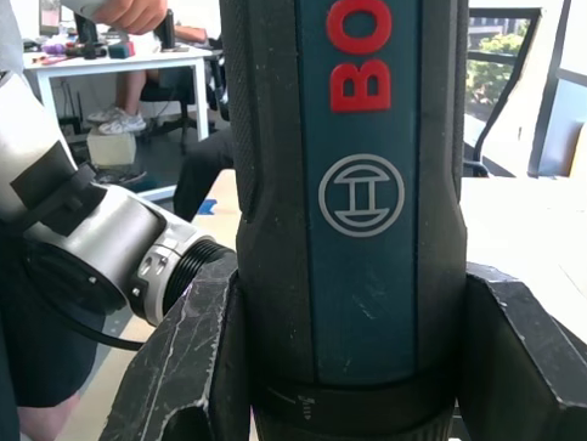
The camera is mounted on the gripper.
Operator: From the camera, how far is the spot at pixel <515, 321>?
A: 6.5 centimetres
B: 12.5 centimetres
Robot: A: 6.5 centimetres
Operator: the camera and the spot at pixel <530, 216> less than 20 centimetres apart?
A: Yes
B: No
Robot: B: No
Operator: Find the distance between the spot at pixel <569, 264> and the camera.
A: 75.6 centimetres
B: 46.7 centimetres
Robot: B: 46.7 centimetres
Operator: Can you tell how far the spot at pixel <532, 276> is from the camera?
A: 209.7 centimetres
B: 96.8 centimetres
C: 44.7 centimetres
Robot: C: 44.7 centimetres
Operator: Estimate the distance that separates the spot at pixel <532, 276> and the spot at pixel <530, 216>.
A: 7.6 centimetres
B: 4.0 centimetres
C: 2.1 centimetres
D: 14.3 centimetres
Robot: D: 14.3 centimetres
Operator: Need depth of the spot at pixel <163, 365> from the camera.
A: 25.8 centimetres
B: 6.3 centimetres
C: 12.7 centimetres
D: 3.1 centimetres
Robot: B: 6.3 centimetres
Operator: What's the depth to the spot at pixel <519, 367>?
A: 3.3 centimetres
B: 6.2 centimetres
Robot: B: 6.2 centimetres
